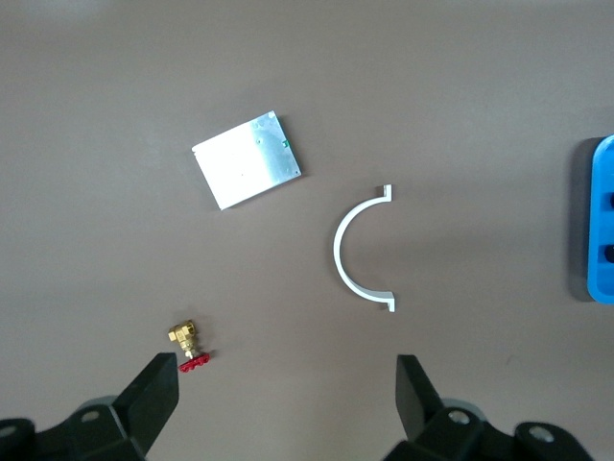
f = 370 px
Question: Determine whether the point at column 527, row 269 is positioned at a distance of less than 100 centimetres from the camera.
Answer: yes

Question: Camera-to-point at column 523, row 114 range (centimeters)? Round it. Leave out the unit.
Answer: 57

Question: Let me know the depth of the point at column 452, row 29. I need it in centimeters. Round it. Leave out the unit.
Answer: 55

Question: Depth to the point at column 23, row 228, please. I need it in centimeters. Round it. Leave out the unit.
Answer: 59

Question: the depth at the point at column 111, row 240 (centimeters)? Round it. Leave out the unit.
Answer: 59

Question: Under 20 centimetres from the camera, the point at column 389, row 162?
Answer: no

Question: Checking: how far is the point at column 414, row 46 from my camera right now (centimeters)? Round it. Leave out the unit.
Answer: 55

